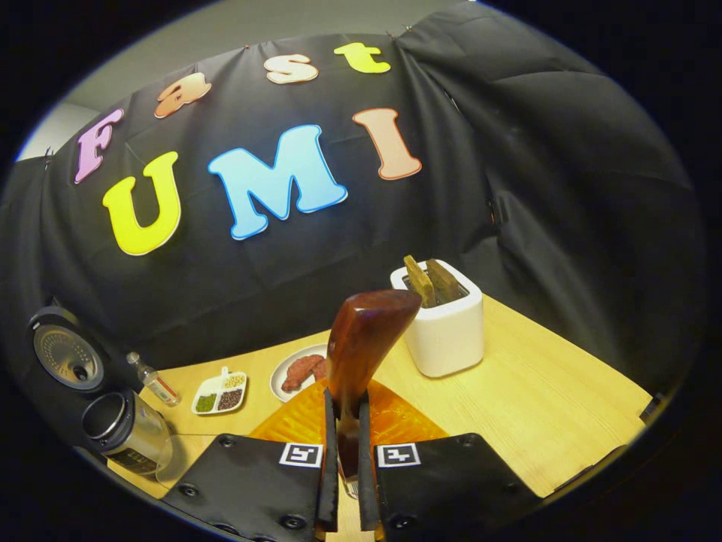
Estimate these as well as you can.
How far is the spot at pixel [286, 411] from me, looking through this camera? -> 3.6 in.
How far is the spot at pixel [493, 400] from me, looking through this camera? -> 11.2 in.
How far is the spot at pixel [312, 126] from me, looking through this camera? -> 24.6 in.
How far is the spot at pixel [339, 138] from me, looking through this camera? -> 25.9 in.
How far is the spot at pixel [347, 333] from me, looking through this camera? -> 3.4 in.
How far is the spot at pixel [301, 139] from me, looking through this camera? -> 24.8 in.
